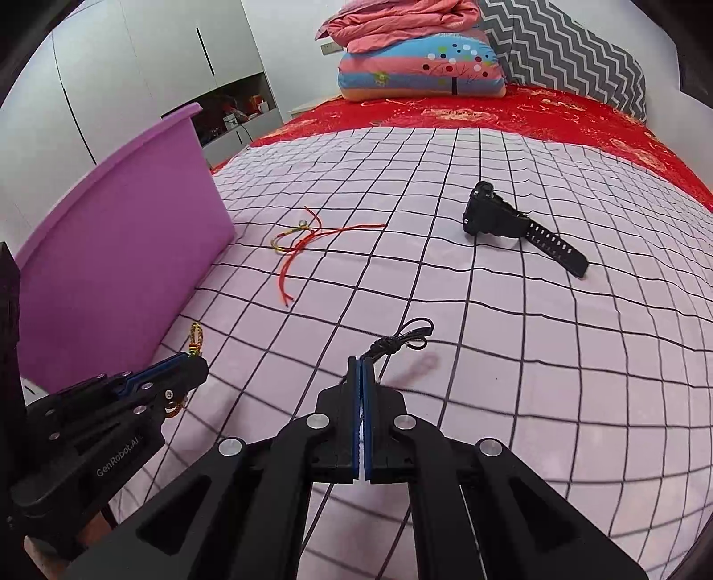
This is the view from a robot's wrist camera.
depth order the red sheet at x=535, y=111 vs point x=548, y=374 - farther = The red sheet at x=535, y=111.
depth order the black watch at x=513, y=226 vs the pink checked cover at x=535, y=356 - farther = The black watch.
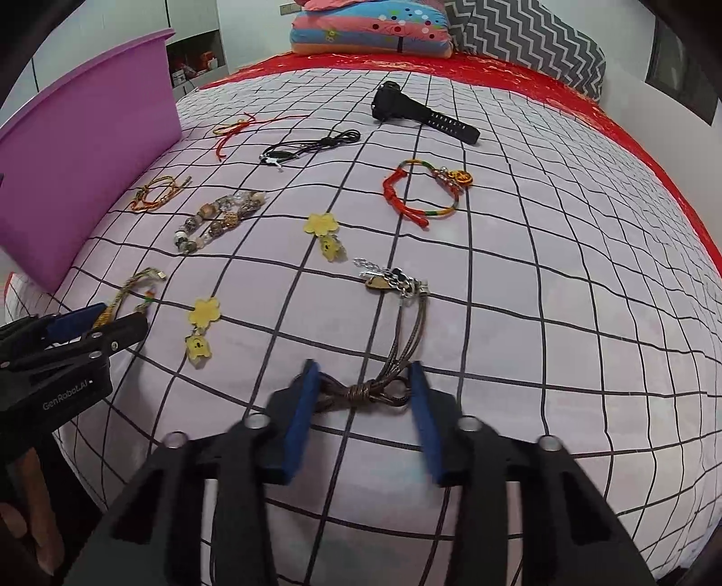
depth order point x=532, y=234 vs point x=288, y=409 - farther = Point x=532, y=234.
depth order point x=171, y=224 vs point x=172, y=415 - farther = Point x=171, y=224.
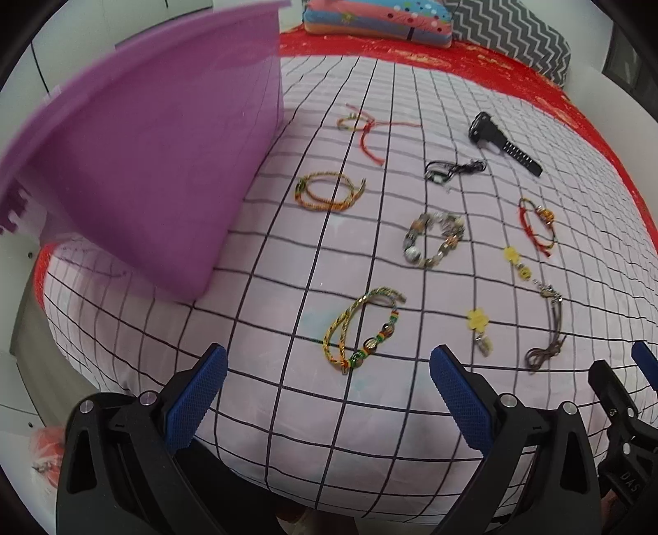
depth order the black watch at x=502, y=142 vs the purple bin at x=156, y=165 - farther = The black watch.
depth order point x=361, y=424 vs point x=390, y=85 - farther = Point x=390, y=85.
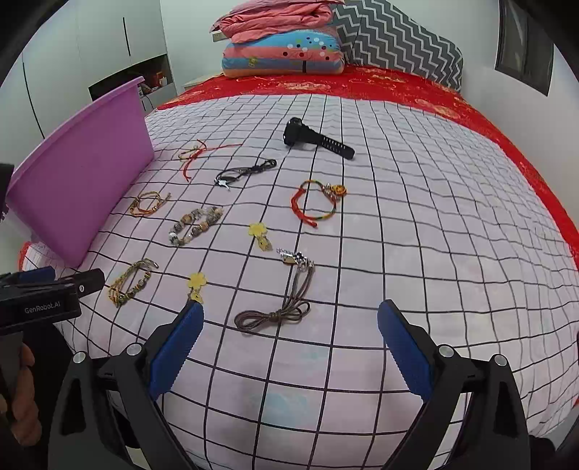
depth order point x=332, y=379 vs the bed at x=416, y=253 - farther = The bed at x=416, y=253.
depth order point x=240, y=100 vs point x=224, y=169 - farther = Point x=240, y=100.
